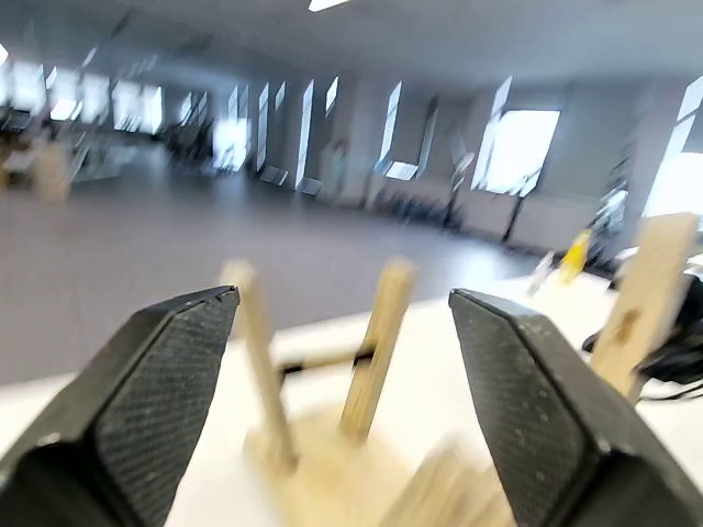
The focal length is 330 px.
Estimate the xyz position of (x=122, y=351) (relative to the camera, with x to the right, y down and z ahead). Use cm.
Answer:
(-4.1, 1.3, 6.0)

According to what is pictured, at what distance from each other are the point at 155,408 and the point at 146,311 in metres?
0.021

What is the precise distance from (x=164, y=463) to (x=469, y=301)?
7.5cm

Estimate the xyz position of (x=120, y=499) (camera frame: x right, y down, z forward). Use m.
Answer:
(-0.036, 0.034, 0.052)

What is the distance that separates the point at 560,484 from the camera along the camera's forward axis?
5.9 cm

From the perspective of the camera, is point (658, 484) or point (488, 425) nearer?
point (658, 484)

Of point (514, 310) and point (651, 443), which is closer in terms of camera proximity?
point (651, 443)

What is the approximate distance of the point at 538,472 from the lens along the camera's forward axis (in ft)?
0.208

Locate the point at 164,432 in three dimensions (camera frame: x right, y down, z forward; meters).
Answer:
(-0.036, 0.029, 0.064)

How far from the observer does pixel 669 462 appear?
49 millimetres

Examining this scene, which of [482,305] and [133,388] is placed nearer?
[133,388]

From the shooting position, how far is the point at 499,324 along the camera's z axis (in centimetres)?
7.2

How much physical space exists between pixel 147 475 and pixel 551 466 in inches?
2.85

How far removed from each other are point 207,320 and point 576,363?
8.0cm

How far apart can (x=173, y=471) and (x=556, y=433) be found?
0.073 meters

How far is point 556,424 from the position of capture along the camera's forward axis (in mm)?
60

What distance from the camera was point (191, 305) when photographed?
75mm

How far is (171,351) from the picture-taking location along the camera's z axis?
0.066 m

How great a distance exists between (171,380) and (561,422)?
2.89 inches

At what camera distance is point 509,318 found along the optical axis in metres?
0.070

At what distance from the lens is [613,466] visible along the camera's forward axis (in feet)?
0.171
